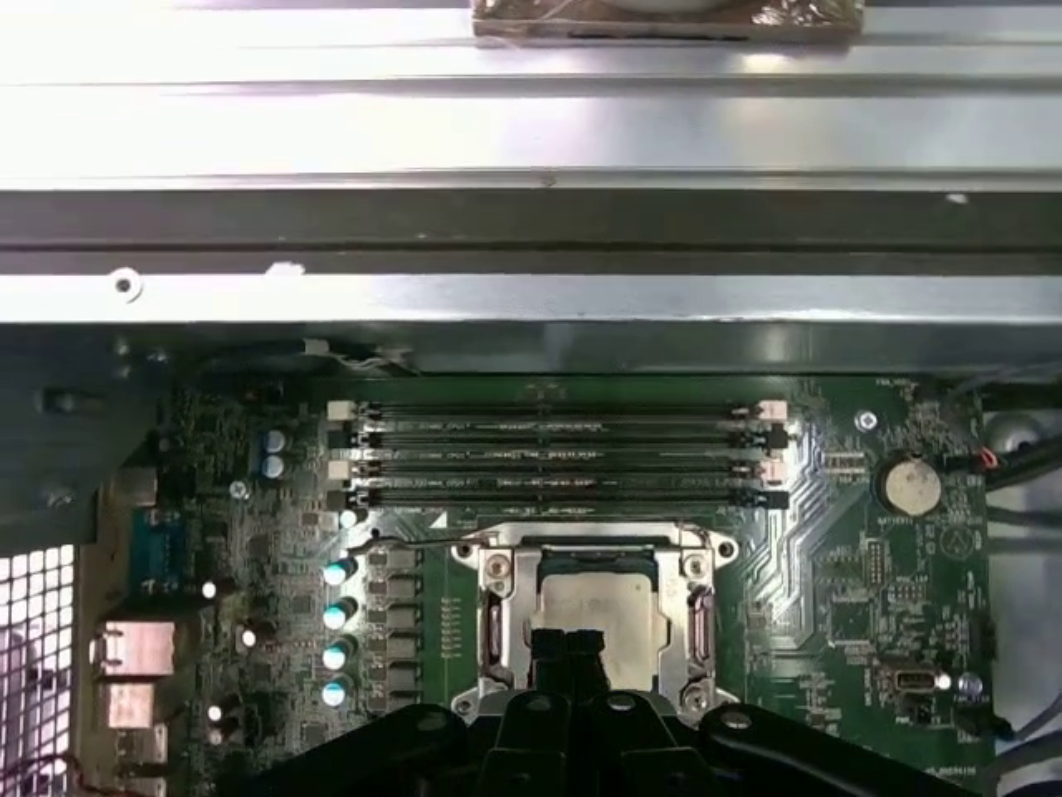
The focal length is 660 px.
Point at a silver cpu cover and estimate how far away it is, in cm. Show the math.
Location: (636, 581)
Opposite edges: (479, 618), (714, 622)
Span in the image = sqrt((714 - 479)^2 + (622 - 618)^2) = 235 px
Actual span: about 8.2 cm
Distance from the camera = focal length * actual span / span in the image = 660 * 8.2 / 235 = 23.0 cm
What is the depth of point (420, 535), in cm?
23.7
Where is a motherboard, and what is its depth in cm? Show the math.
Location: (337, 547)
Opposite edges: (131, 587), (986, 572)
Span in the image = sqrt((986 - 131)^2 + (587 - 572)^2) = 855 px
Actual span: about 30.4 cm
Distance from the camera = focal length * actual span / span in the image = 660 * 30.4 / 855 = 23.5 cm
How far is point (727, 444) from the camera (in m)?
0.235
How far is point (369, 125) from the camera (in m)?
0.272
